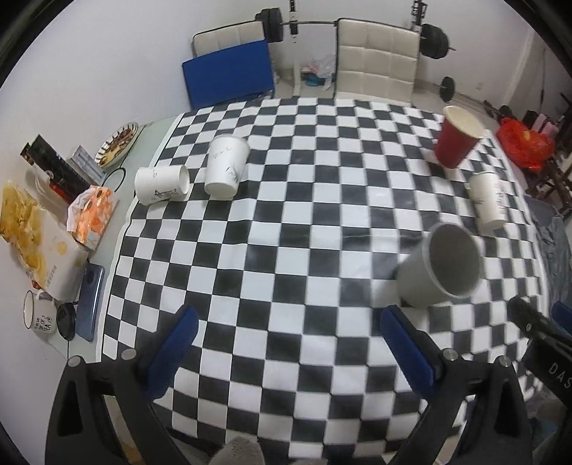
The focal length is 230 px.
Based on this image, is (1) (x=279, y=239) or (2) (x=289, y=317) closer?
(2) (x=289, y=317)

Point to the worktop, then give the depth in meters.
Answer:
[287,249], 0.334 meters

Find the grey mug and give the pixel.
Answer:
[439, 265]

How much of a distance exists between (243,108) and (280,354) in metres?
0.547

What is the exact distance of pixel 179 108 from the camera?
0.952 m

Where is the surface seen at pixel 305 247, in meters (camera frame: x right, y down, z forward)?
(0.029, 0.022, 0.333)

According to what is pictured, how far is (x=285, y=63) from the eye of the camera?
1.858 m

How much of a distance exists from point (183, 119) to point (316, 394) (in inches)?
27.52

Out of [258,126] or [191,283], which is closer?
[191,283]

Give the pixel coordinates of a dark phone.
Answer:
[90, 302]

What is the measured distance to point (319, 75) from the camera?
1.794 meters

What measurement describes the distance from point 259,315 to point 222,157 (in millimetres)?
265

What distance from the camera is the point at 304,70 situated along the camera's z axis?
1.819 metres

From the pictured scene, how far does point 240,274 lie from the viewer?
0.327 m

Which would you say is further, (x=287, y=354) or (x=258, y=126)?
(x=258, y=126)

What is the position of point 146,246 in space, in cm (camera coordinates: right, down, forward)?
(-26.8, 2.4, 37.2)

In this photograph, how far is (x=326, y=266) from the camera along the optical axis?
31.7cm

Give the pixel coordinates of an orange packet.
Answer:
(92, 214)

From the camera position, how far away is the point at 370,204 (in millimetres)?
350

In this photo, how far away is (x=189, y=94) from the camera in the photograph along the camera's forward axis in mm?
996

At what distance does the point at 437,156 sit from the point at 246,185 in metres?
0.386
